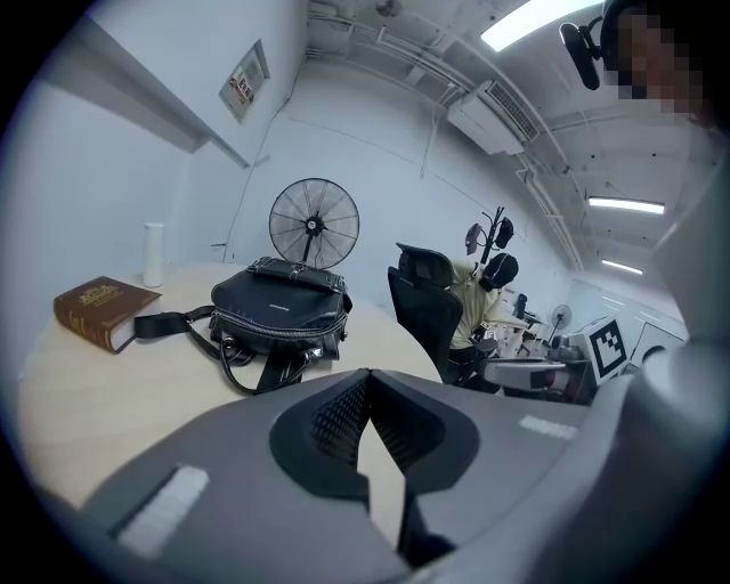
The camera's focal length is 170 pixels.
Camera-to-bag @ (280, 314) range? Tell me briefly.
Looks like 11in.
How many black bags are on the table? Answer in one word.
One
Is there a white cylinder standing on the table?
Yes, near the wall.
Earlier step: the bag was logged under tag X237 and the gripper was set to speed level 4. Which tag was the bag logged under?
Tag X237
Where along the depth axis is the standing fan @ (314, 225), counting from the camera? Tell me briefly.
53in or so.
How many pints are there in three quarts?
Six pints
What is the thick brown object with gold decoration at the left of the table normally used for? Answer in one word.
Reading
